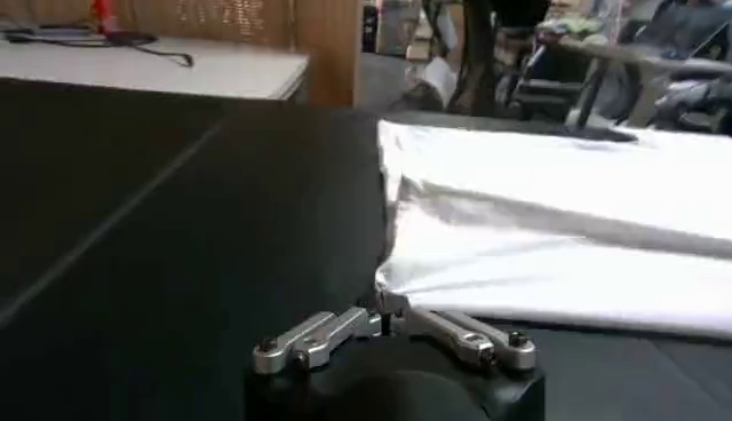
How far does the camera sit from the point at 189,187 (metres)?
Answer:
0.344 m
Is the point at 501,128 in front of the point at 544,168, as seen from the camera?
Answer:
no
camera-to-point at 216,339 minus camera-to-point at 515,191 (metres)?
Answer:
-0.142 m
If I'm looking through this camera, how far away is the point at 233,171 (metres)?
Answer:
0.377 m
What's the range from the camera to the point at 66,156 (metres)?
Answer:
0.376 m
